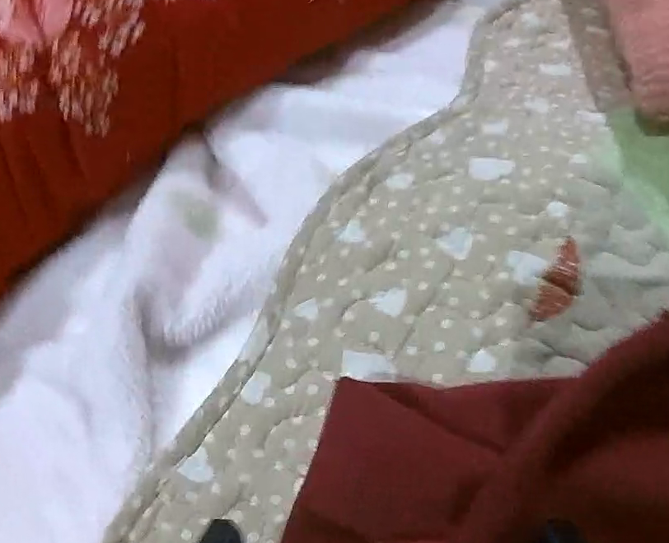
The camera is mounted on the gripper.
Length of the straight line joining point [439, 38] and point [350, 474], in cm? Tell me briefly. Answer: A straight line from point [439, 38] to point [350, 474] would be 25.5 cm long.
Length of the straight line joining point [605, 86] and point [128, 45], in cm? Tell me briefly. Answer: A straight line from point [605, 86] to point [128, 45] would be 21.8 cm long.
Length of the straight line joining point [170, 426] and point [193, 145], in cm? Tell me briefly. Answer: A straight line from point [170, 426] to point [193, 145] would be 14.7 cm long.
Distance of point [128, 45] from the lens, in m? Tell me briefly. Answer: Point [128, 45] lies at roughly 0.198 m from the camera.
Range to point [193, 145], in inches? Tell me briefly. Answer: Point [193, 145] sits 9.7 in from the camera.
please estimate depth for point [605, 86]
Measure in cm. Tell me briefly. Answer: Relative to the camera, point [605, 86] sits at a depth of 21.4 cm.
